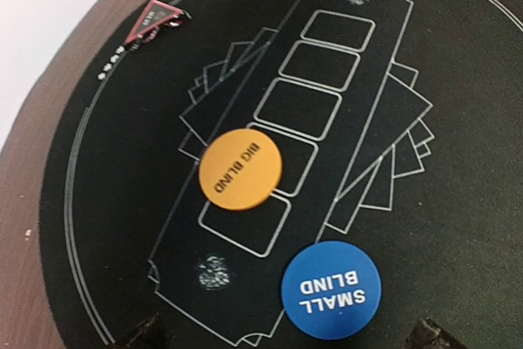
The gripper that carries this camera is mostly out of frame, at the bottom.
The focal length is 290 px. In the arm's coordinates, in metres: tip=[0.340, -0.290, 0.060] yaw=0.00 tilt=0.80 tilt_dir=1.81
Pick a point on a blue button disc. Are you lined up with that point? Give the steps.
Blue button disc: pixel (330, 284)
Going straight down, the gripper lands at: (308, 324)
Offset right in the image ≈ 0.011 m
Offset up in the image ≈ 0.020 m
Image right, in the arm's axes = (cos(yaw), sin(yaw)) = (cos(0.00), sin(0.00)) = (1.000, 0.000)
Image up, in the arm's axes = (-sin(yaw), cos(yaw)) = (0.000, 1.000)
Move = offset right * image right + offset up * image up = 0.011 * (1.000, 0.000) + 0.020 * (0.000, 1.000) = (0.011, 0.020) m
Goal = tip + move = (0.340, -0.290) + (0.011, 0.020) = (0.351, -0.270) m
Distance to move = sqrt(0.011^2 + 0.020^2) = 0.023 m
Lined up (within 0.02 m)? 0.023 >= 0.02, so no
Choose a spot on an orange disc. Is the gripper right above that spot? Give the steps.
Orange disc: pixel (241, 165)
Going straight down, the gripper lands at: (308, 324)
Offset right in the image ≈ -0.037 m
Offset up in the image ≈ 0.085 m
Image right, in the arm's axes = (cos(yaw), sin(yaw)) = (cos(0.00), sin(0.00)) = (1.000, 0.000)
Image up, in the arm's axes = (-sin(yaw), cos(yaw)) = (0.000, 1.000)
Move = offset right * image right + offset up * image up = -0.037 * (1.000, 0.000) + 0.085 * (0.000, 1.000) = (-0.037, 0.085) m
Goal = tip + move = (0.340, -0.290) + (-0.037, 0.085) = (0.303, -0.205) m
Distance to move = sqrt((-0.037)^2 + 0.085^2) = 0.093 m
Lined up (within 0.02 m)? 0.093 >= 0.02, so no
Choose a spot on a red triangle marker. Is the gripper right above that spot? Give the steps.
Red triangle marker: pixel (158, 12)
Going straight down, the gripper lands at: (308, 324)
Offset right in the image ≈ -0.133 m
Offset up in the image ≈ 0.250 m
Image right, in the arm's axes = (cos(yaw), sin(yaw)) = (cos(0.00), sin(0.00)) = (1.000, 0.000)
Image up, in the arm's axes = (-sin(yaw), cos(yaw)) = (0.000, 1.000)
Move = offset right * image right + offset up * image up = -0.133 * (1.000, 0.000) + 0.250 * (0.000, 1.000) = (-0.133, 0.250) m
Goal = tip + move = (0.340, -0.290) + (-0.133, 0.250) = (0.207, -0.040) m
Distance to move = sqrt((-0.133)^2 + 0.250^2) = 0.283 m
Lined up (within 0.02 m)? 0.283 >= 0.02, so no
